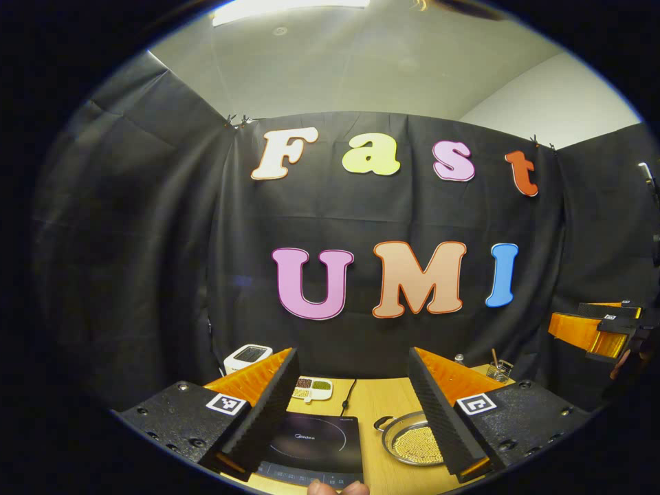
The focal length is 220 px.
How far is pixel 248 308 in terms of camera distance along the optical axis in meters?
0.79

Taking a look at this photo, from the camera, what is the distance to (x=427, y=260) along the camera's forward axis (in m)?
0.69

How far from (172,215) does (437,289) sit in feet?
3.31

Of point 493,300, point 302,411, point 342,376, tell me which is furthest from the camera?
point 342,376

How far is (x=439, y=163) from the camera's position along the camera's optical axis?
72.7cm

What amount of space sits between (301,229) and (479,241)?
0.66 meters

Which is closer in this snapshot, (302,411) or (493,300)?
(302,411)

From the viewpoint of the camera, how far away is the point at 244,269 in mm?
808

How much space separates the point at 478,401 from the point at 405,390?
0.77 m

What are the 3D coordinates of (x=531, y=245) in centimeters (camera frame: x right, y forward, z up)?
(83.4, 62.8, 1.7)

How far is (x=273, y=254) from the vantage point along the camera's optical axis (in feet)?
2.58

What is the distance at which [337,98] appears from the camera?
1860 millimetres

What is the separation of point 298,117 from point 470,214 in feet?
2.98

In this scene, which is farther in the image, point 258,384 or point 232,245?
point 232,245

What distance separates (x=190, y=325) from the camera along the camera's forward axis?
2.278ft

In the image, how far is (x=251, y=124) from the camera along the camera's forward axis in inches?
35.63

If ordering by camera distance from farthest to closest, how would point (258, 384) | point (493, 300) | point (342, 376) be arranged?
point (342, 376) > point (493, 300) > point (258, 384)

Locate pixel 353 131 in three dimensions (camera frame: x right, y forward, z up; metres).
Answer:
(0.086, 0.808, 0.557)

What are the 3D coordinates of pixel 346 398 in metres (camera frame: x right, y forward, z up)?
(0.039, 0.577, -0.578)

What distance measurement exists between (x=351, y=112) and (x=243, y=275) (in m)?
0.93

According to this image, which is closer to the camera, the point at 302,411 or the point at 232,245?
the point at 302,411

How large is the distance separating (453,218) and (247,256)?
783 mm

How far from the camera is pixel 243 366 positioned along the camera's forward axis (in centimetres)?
54.7
